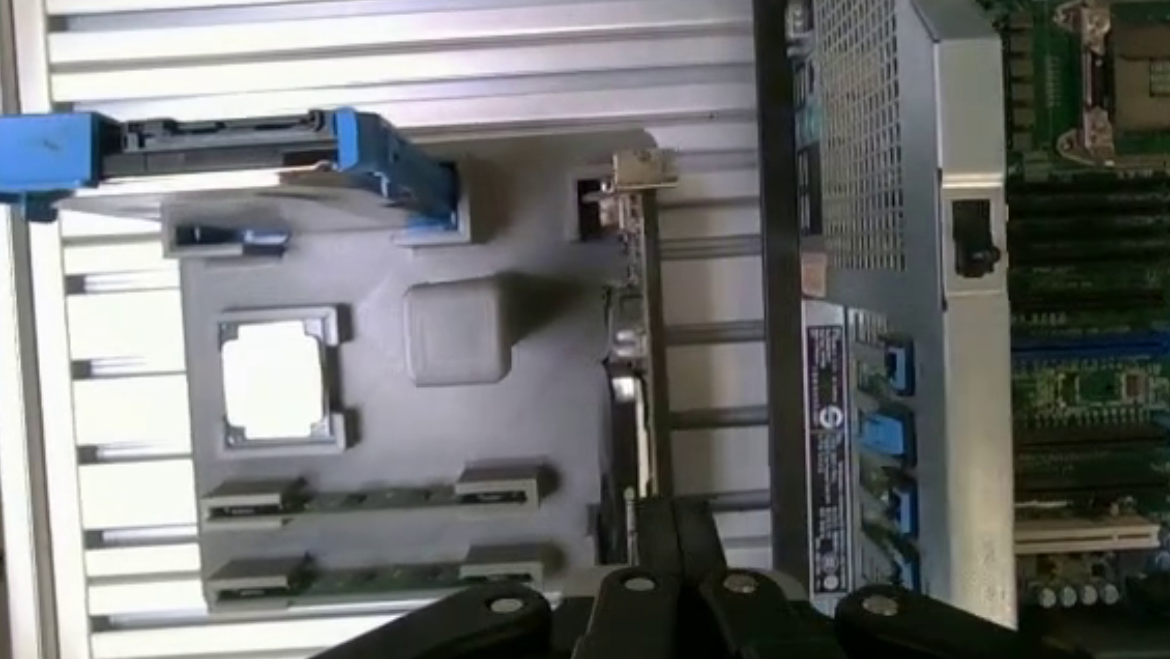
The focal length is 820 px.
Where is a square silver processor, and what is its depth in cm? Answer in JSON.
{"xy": [272, 349], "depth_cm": 35.5}
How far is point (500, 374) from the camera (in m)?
0.231
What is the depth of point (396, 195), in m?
0.259
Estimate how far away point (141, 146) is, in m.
0.221
